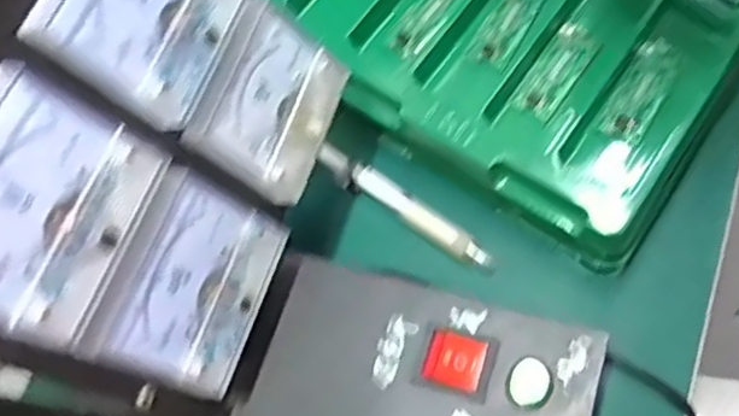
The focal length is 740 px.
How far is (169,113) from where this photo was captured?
10.52 inches

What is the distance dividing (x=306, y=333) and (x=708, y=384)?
341mm

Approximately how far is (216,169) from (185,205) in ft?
0.063

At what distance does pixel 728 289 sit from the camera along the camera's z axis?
0.995 m

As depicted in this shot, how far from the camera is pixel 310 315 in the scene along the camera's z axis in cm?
33.4

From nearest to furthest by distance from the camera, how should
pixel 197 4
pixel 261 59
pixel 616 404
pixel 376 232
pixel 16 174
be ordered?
1. pixel 16 174
2. pixel 197 4
3. pixel 261 59
4. pixel 616 404
5. pixel 376 232

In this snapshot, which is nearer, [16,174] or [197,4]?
[16,174]

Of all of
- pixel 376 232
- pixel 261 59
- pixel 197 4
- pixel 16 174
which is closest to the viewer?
pixel 16 174

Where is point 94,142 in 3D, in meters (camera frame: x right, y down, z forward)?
(-0.084, -0.022, 0.252)

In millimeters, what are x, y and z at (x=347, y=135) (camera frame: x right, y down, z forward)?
(-10, -39, 404)

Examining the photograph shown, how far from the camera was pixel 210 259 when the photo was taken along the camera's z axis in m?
0.295

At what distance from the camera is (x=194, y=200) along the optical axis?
0.931ft

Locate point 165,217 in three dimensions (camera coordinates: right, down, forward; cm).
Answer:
(-6.8, 0.2, 27.6)

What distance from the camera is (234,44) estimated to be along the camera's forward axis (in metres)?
0.290

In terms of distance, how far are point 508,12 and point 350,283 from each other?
16.3 centimetres

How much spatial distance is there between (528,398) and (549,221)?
0.084 metres

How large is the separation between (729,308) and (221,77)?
3.074ft

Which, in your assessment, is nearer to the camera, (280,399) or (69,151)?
(69,151)

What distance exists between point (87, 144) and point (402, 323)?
13.9 cm

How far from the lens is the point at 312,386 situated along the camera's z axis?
325 mm

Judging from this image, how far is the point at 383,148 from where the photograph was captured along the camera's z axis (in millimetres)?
402

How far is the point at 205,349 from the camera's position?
0.288 meters

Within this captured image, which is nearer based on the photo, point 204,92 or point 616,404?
point 204,92
